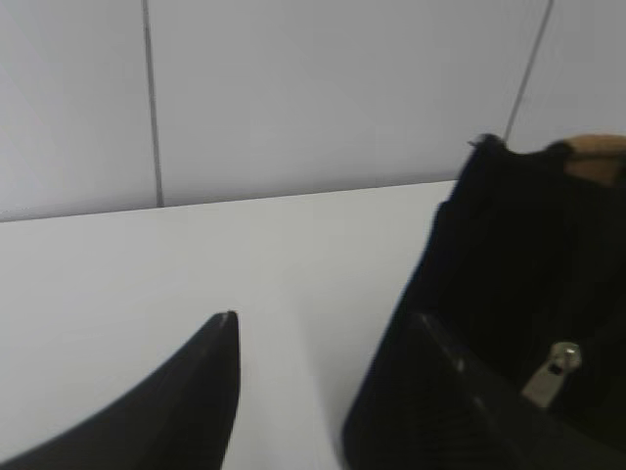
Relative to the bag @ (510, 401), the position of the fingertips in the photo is higher.
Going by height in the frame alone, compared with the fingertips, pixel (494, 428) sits lower.
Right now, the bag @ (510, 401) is 5.1 cm from the gripper tips.
